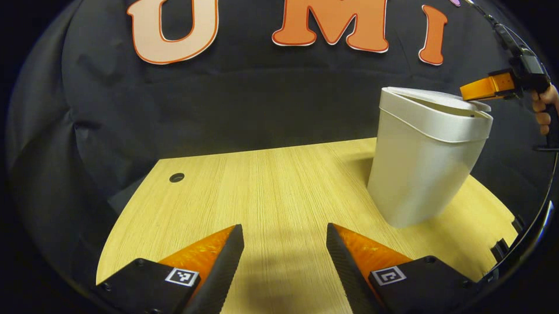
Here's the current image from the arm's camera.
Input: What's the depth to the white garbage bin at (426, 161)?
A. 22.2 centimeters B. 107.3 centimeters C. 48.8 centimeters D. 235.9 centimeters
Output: A
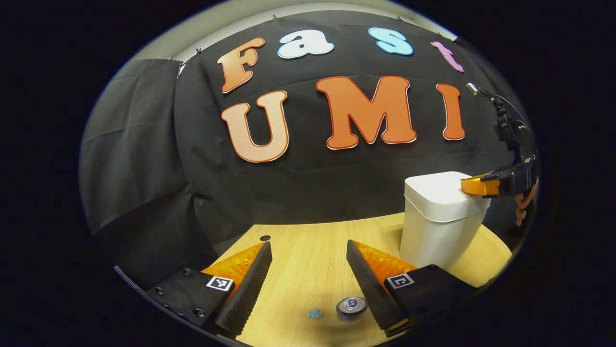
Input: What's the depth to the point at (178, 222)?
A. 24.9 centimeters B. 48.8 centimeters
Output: B
